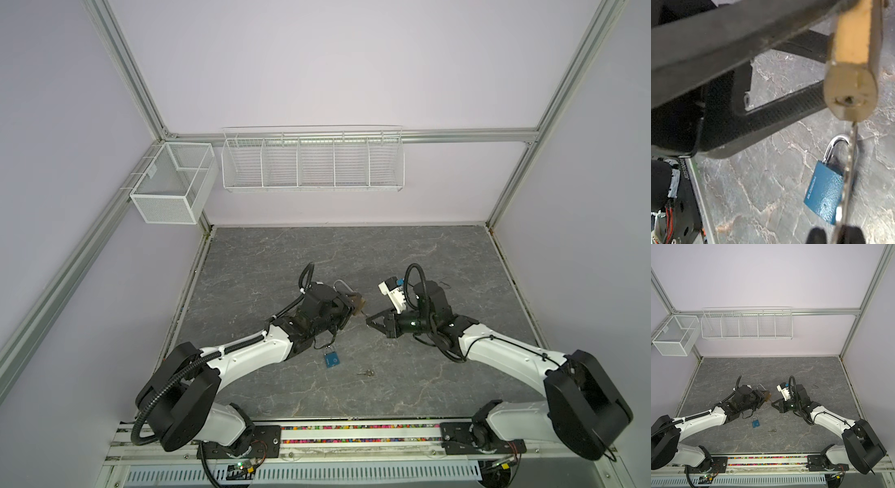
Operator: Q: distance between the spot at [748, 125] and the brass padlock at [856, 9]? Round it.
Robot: 0.08 m
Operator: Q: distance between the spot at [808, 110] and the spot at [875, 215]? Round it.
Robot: 0.14 m
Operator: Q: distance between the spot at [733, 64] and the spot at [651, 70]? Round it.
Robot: 0.02 m
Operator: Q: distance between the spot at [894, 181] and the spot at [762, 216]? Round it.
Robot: 0.15 m
